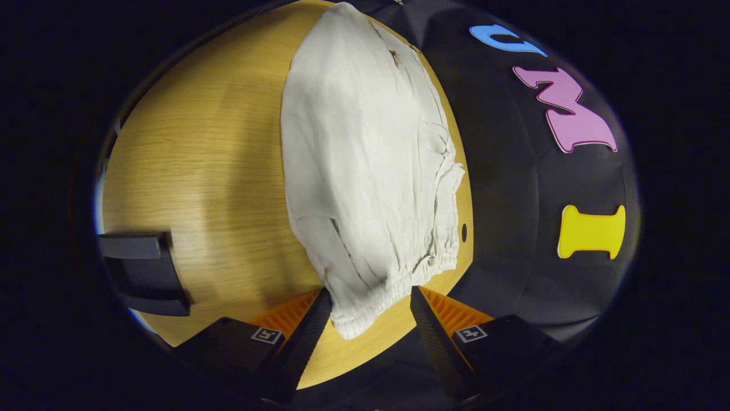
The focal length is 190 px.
**Taking depth into account, what's the distance between pixel x=405, y=314 and pixel x=401, y=284?
[A] 0.070 meters
[B] 0.017 meters
[C] 0.034 meters**
[A]

**Say how far pixel x=315, y=199 is from pixel x=477, y=206.
[A] 0.587 meters
[B] 0.405 meters
[C] 0.851 meters
[D] 0.280 meters**
[A]

**Estimate the camera's range to pixel x=401, y=284.
[A] 0.110 meters
[B] 0.202 meters**
[B]

**Estimate the true distance between pixel x=384, y=325 and pixel x=498, y=309.
[A] 2.137 meters
[B] 0.507 meters
[C] 0.247 meters
[D] 1.041 meters**
[B]

**What's the depth of pixel x=405, y=314 in this frame?
[A] 0.218 meters
[B] 0.109 meters
[C] 0.055 meters**
[A]

**Of pixel x=313, y=301 and pixel x=477, y=206, which one is farther from the camera?
[A] pixel x=313, y=301
[B] pixel x=477, y=206**
[B]

**Can you tell how far pixel x=384, y=325 is from the camera?
[A] 0.389 meters
[B] 0.043 meters
[C] 0.089 meters
[D] 0.186 meters**
[D]

**Depth reading at pixel x=498, y=309?
[A] 0.100 meters
[B] 0.198 meters
[C] 0.050 meters
[D] 0.392 meters**
[D]

